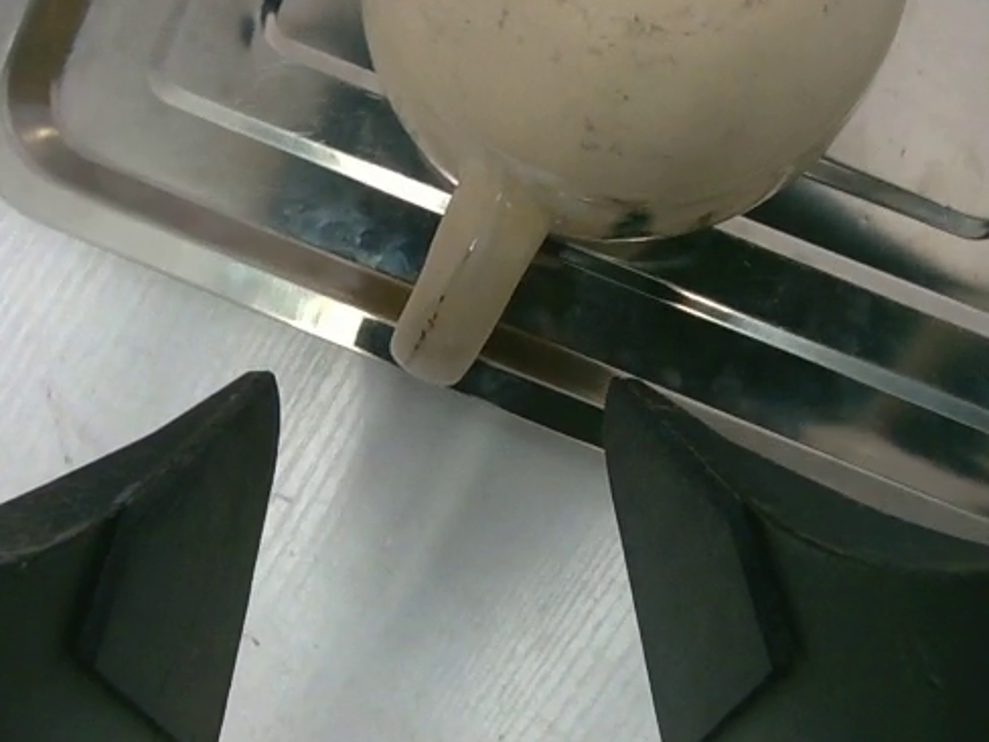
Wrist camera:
whats the distance gripper tips -> the cream ceramic mug at (x=631, y=11)
(in centimetres)
Around 7.4 centimeters.
Side offset from my fingertips to the ridged steel tray at (x=896, y=325)? (in centimetres)
11.3 centimeters to the right.
What's the depth of the ridged steel tray at (x=896, y=325) in this frame? (in centimetres)
Around 20.0 centimeters.
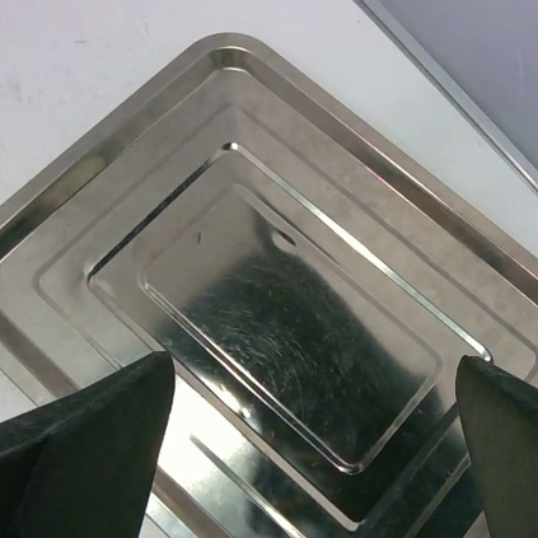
whats the distance gripper tips -> the ridged steel tray at (x=232, y=225)
(in centimetres)
Around 18.6 centimeters.
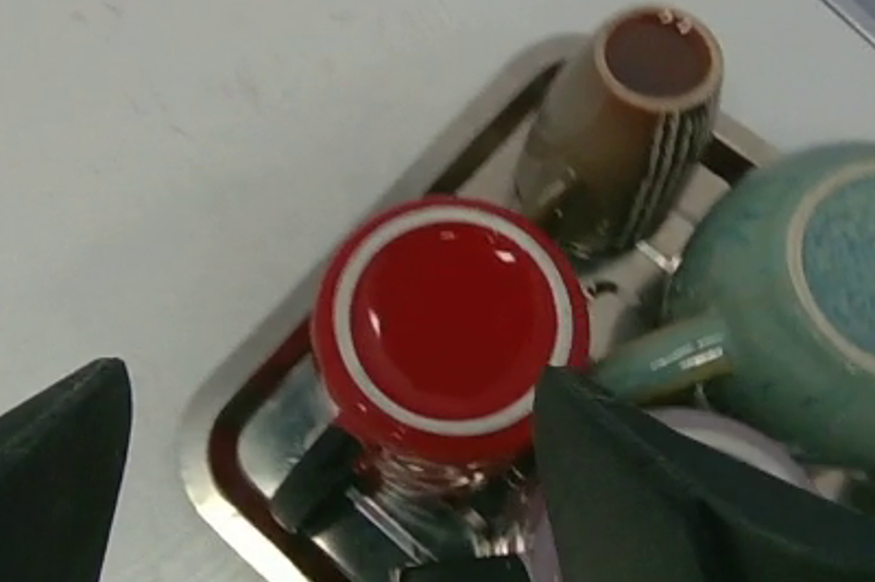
whats the distance gripper tips -> the teal mug at (x=856, y=301)
(in centimetres)
Around 18.3 centimeters.
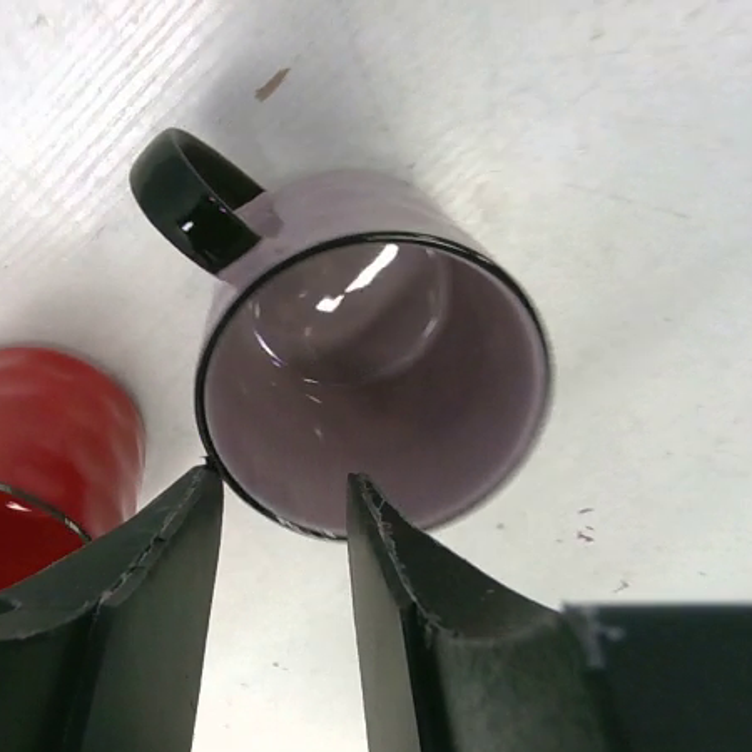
whats the distance gripper tips -> the mauve mug at (x=375, y=350)
(in centimetres)
Around 10.7 centimeters.
